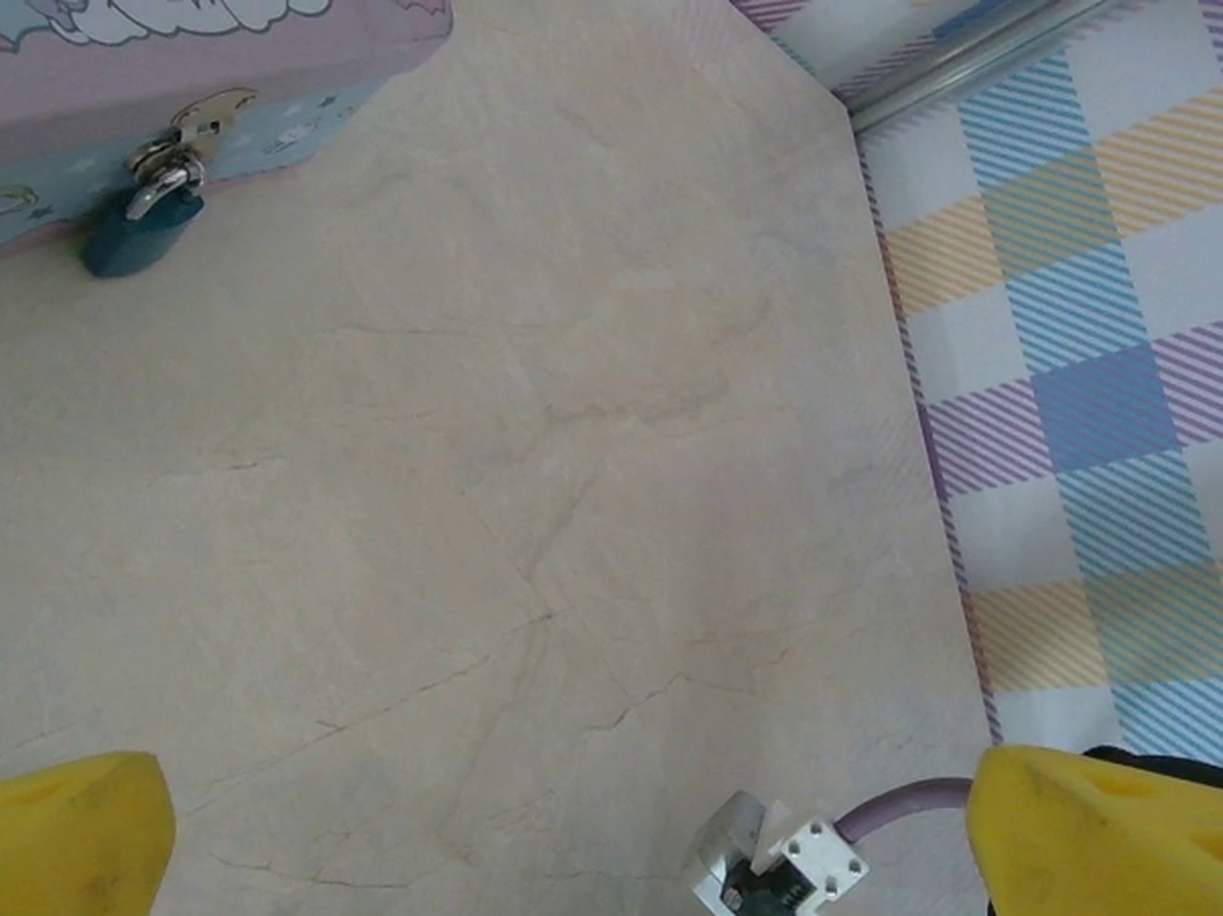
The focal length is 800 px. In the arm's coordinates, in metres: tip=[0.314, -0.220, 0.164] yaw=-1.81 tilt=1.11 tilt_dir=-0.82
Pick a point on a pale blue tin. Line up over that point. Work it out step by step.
Pale blue tin: at (45, 102)
Spot straight below the gripper: (107, 806)
Error right in the picture ≈ -0.059 m
Error up in the picture ≈ 0.111 m
Picture right, in the arm's axes = (cos(yaw), sin(yaw)) = (cos(-1.81), sin(-1.81)) = (-0.237, -0.972)
Picture up, in the arm's axes = (-sin(yaw), cos(yaw)) = (0.972, -0.237)
Move = error right * picture right + error up * picture up = -0.059 * (-0.237, -0.972) + 0.111 * (0.972, -0.237) = (0.122, 0.031) m
Goal = tip + move = (0.314, -0.220) + (0.122, 0.031) = (0.436, -0.189) m
Distance to move = sqrt(0.122^2 + 0.031^2) = 0.126 m
Lined up before the move (within 0.02 m)? 0.126 >= 0.02, so no
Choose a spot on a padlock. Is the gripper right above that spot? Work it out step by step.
Padlock: at (143, 224)
Spot straight below the gripper: (107, 806)
Error right in the picture ≈ -0.029 m (measured in the arm's xy plane; from this camera angle, the point appears right of the landing spot)
Error up in the picture ≈ 0.132 m
Picture right, in the arm's axes = (cos(yaw), sin(yaw)) = (cos(-1.81), sin(-1.81)) = (-0.237, -0.972)
Picture up, in the arm's axes = (-sin(yaw), cos(yaw)) = (0.972, -0.237)
Move = error right * picture right + error up * picture up = -0.029 * (-0.237, -0.972) + 0.132 * (0.972, -0.237) = (0.135, -0.003) m
Goal = tip + move = (0.314, -0.220) + (0.135, -0.003) = (0.449, -0.223) m
Distance to move = sqrt(0.135^2 + (-0.003)^2) = 0.135 m
Lined up (within 0.02 m)? 0.135 >= 0.02, so no
